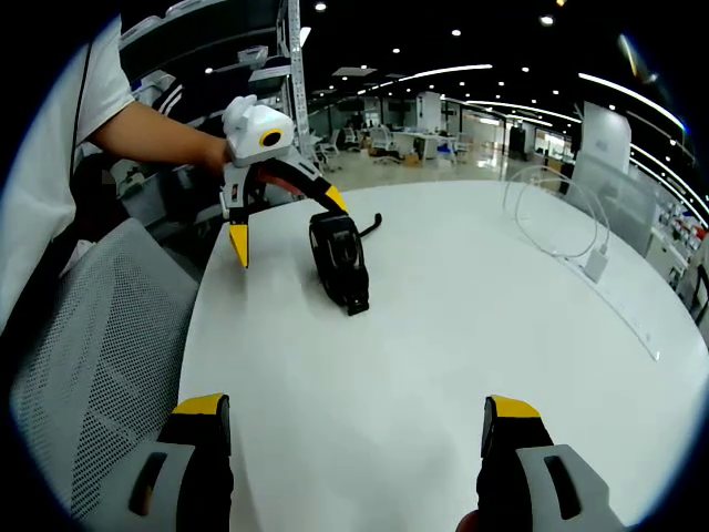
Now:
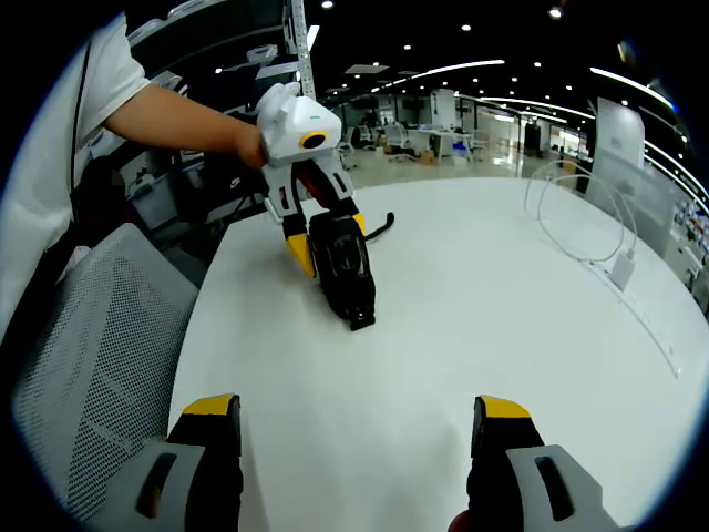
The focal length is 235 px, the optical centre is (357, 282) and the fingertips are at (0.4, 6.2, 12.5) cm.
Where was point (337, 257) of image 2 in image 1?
[337, 250]
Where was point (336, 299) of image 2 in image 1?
[334, 288]
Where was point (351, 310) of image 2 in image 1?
[348, 298]
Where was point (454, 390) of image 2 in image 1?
[446, 386]
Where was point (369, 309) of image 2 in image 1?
[363, 296]
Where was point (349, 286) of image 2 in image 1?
[346, 276]
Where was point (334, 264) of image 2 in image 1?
[333, 256]
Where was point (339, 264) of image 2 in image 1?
[339, 256]
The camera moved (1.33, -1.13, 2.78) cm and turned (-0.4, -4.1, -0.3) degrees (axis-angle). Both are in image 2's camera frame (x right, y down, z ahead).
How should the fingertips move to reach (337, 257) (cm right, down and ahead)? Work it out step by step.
In image 1: (337, 250)
Lens distortion: small
Corrected for the turn = (337, 250) rotated by (0.4, 4.1, 0.3) degrees = (354, 248)
Parallax in x = 354 - 337 = 17 px
Pixels from centre = 354 - 357 = -3 px
Depth = (focal length * move right - pixels from centre * move ahead) / parallax = (235 * 1.33 - (-3) * 2.78) / 17 = (312.55 - (-8.34)) / 17 = 320.89 / 17 = 18.9 cm
Right of the camera = (x - centre x) * depth / focal length = (337 - 357) * 18.9 / 235 = -1.6 cm
Down from the camera = (y - centre y) * depth / focal length = (257 - 282) * 18.9 / 235 = -2.0 cm
From the fingertips = (right, down, depth) - fingertips = (-1.6, -2.0, 18.9) - (0.4, 6.2, 12.5) = (-2.0, -8.2, 6.4) cm
Between the fingers? no
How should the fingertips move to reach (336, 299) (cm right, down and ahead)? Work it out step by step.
In image 1: (334, 288)
Lens distortion: small
Corrected for the turn = (334, 288) rotated by (0.4, 4.1, 0.3) degrees = (351, 286)
Parallax in x = 351 - 336 = 15 px
Pixels from centre = 351 - 357 = -6 px
Depth = (focal length * move right - pixels from centre * move ahead) / parallax = (235 * 1.33 - (-6) * 2.78) / 15 = (312.55 - (-16.68)) / 15 = 329.23 / 15 = 21.9 cm
Right of the camera = (x - centre x) * depth / focal length = (336 - 357) * 21.9 / 235 = -2.0 cm
Down from the camera = (y - centre y) * depth / focal length = (299 - 282) * 21.9 / 235 = 1.6 cm
From the fingertips = (right, down, depth) - fingertips = (-2.0, 1.6, 21.9) - (0.4, 6.2, 12.5) = (-2.4, -4.6, 9.4) cm
Between the fingers? no
